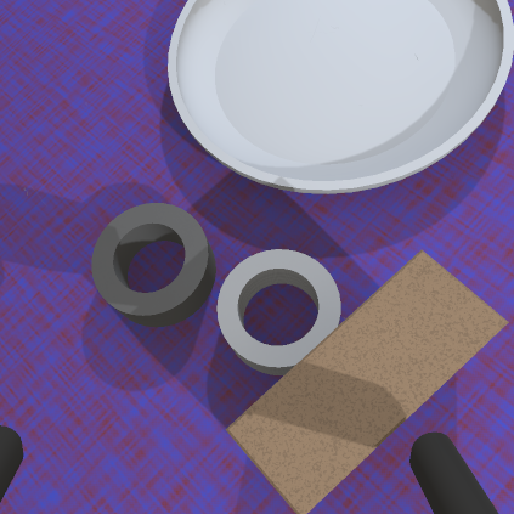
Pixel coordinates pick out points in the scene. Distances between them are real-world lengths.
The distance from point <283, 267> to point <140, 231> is 6.7 centimetres.
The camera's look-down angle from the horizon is 67°.
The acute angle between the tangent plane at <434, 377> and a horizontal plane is 1°.
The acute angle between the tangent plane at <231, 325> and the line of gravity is 90°.
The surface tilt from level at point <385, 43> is 0°.
